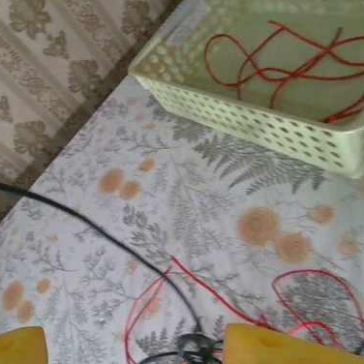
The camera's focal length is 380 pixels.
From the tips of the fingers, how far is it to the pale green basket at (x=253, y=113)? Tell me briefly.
29.5 cm in a straight line.

